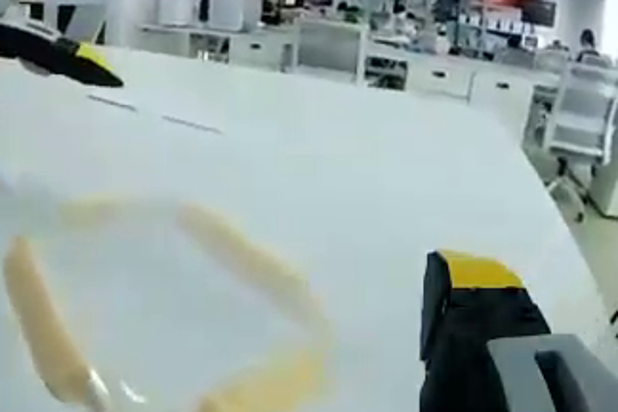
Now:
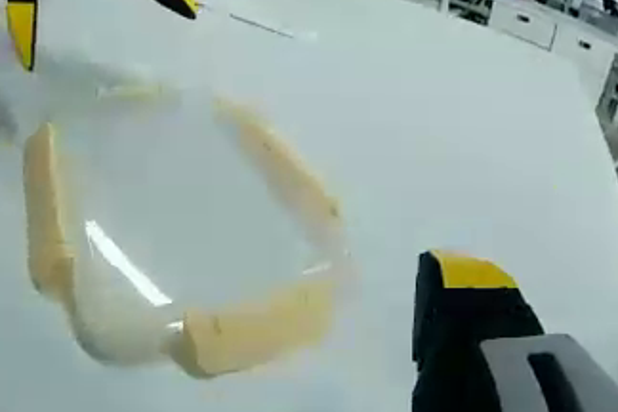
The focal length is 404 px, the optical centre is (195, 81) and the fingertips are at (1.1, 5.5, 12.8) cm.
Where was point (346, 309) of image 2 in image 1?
[335, 369]
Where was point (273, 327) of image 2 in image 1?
[283, 389]
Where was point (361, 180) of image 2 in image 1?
[318, 255]
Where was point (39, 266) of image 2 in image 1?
[53, 379]
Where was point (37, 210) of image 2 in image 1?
[34, 326]
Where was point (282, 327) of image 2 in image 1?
[290, 389]
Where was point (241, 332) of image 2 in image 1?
[257, 399]
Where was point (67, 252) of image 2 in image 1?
[78, 363]
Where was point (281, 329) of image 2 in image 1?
[289, 390]
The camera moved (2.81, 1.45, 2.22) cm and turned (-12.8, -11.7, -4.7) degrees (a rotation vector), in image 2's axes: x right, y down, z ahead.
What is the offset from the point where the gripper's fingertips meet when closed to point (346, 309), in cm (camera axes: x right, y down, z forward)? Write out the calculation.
In image 1: (335, 369)
Lens distortion: significant, but it mostly cancels in the depth
With the camera's turn undone = (335, 369) rotated by (12.8, 11.7, 4.7) degrees = (390, 280)
Disparity in x = 390 − 346 = 44 px
Pixels from centre = 390 − 195 = 195 px
Depth = (focal length × move right − pixels from centre × move ahead) ÷ disparity = (404 × 2.81 − 195 × 2.22) ÷ 44 = (1135.24 − 432.9) ÷ 44 = 702.34 ÷ 44 = 16.0 cm
Right of the camera ≈ 7.2 cm
Down from the camera ≈ 10.8 cm
From the fingertips = (right, down, depth) − fingertips = (7.2, 10.8, 16.0) − (1.1, 5.5, 12.8) = (6.1, 5.3, 3.2) cm
Between the fingers? no
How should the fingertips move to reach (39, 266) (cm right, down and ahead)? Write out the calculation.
In image 1: (53, 379)
Lens distortion: too large to triangulate
Depth by eye ≈ 16.8 cm
Right of the camera ≈ -7.5 cm
Down from the camera ≈ 8.8 cm
From the fingertips = (right, down, depth) − fingertips = (-7.5, 8.8, 16.8) − (1.1, 5.5, 12.8) = (-8.6, 3.3, 4.0) cm
Between the fingers? no
